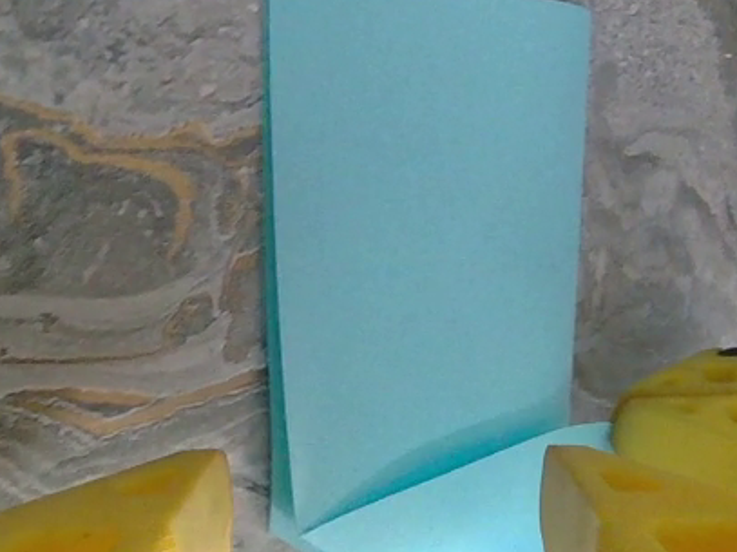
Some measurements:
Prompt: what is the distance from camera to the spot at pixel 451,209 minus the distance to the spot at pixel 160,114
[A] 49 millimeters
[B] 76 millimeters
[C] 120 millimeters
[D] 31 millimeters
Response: [A] 49 millimeters

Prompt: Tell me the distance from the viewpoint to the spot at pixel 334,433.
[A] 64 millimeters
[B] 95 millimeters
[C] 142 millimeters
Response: [C] 142 millimeters

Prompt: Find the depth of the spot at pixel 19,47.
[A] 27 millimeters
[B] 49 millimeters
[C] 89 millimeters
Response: [C] 89 millimeters

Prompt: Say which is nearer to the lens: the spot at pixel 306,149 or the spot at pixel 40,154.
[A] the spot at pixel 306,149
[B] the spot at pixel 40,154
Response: [B] the spot at pixel 40,154

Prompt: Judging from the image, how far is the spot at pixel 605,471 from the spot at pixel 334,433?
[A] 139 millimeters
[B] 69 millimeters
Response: [B] 69 millimeters

